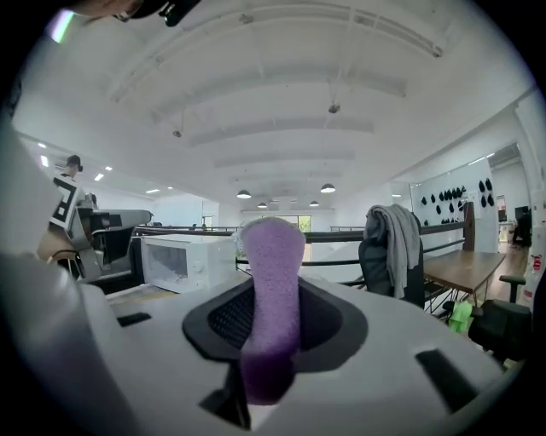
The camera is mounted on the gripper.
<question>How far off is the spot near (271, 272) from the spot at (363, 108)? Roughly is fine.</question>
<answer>3.7m</answer>
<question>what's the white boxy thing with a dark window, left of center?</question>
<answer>a microwave oven</answer>
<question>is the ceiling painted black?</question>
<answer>No, the ceiling is white.</answer>
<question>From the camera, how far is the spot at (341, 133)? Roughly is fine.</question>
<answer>2.9m</answer>
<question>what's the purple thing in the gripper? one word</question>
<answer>sponge</answer>
